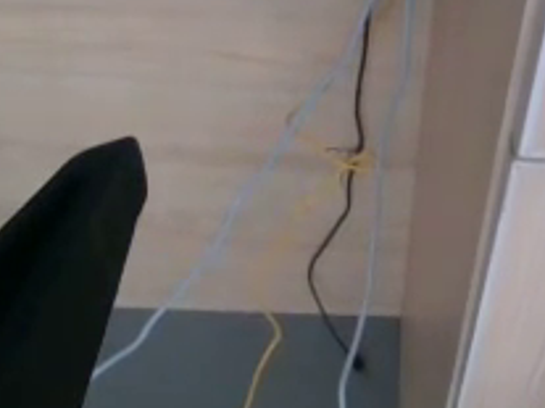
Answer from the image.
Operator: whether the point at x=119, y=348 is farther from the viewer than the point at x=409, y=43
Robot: Yes.
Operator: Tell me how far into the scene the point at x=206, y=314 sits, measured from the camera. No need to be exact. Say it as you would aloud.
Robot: One hundred thirty-five centimetres.
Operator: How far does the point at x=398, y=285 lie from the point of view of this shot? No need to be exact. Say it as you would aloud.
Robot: One hundred twenty-five centimetres.
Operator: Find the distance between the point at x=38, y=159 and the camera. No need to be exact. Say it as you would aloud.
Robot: One hundred eighteen centimetres.
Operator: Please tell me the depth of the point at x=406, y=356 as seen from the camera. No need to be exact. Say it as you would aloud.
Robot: One hundred seven centimetres.
